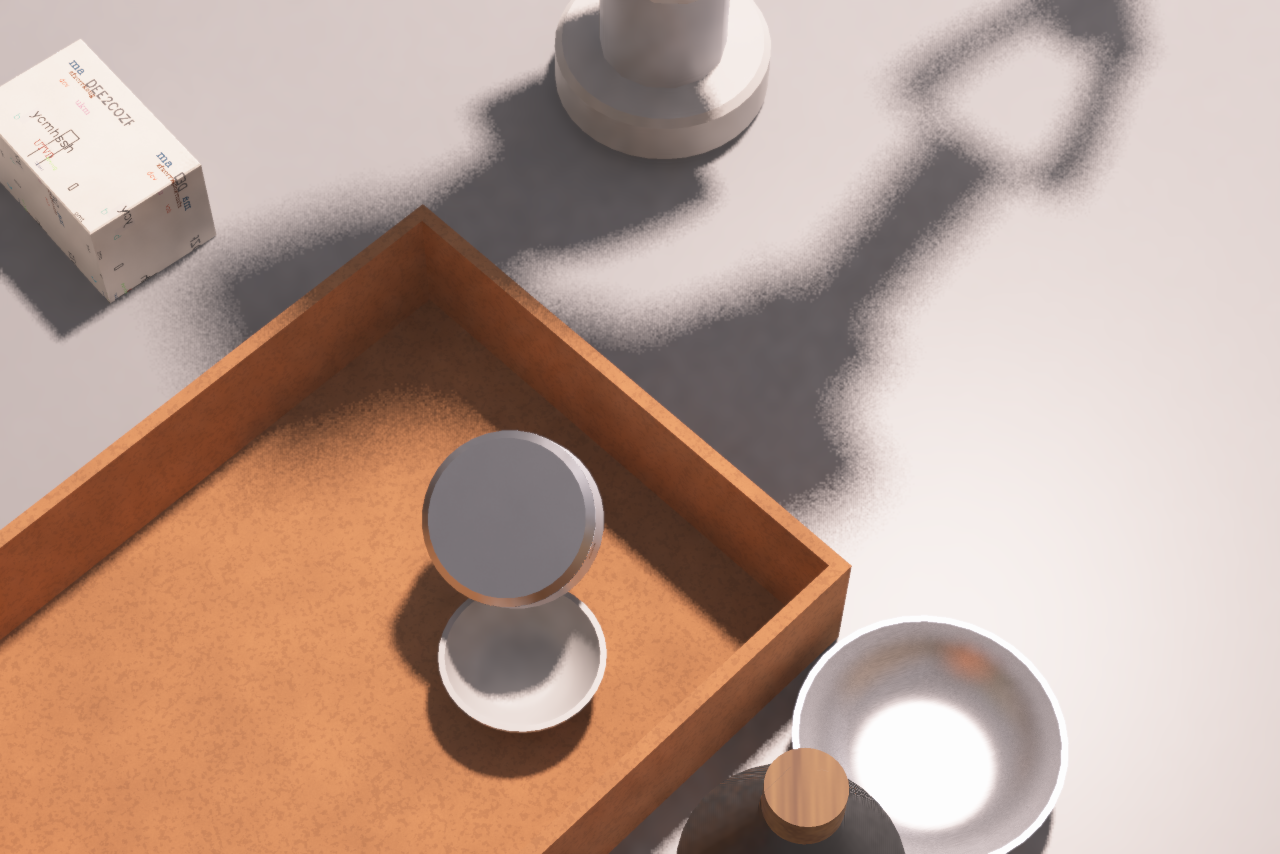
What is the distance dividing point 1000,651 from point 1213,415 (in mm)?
202

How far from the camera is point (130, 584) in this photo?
1.268 metres

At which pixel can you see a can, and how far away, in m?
[512,520], 1.205 m

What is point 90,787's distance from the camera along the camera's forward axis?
121.0 centimetres

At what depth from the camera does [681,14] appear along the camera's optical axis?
1347 mm

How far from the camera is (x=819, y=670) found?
3.995ft

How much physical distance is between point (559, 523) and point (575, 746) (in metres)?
0.112

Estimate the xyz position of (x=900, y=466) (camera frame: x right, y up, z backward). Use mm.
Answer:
(136, -21, -1314)

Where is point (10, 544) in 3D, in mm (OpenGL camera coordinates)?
(-300, -56, -1201)

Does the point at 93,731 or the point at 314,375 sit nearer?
the point at 93,731

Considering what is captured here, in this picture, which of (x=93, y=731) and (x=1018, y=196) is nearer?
(x=93, y=731)

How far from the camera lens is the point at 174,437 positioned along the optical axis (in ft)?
4.107

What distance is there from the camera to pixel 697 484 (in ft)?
4.108

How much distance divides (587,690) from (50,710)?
0.864 feet

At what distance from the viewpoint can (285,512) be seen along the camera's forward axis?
1291mm

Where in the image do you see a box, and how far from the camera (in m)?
[100,171], 1.325 m

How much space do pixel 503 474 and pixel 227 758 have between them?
0.632 feet

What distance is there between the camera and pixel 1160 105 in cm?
144.2

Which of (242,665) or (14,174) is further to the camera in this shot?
(14,174)
